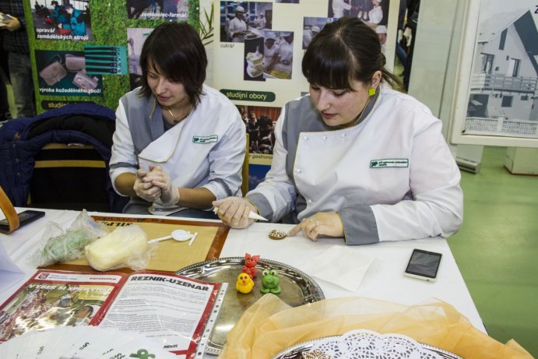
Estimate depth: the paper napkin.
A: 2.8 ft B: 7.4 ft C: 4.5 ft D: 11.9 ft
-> C
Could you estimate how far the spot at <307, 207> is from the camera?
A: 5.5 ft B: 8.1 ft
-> A
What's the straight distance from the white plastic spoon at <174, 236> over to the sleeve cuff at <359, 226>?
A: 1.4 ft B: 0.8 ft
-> A
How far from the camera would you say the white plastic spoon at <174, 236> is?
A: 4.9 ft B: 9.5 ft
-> A
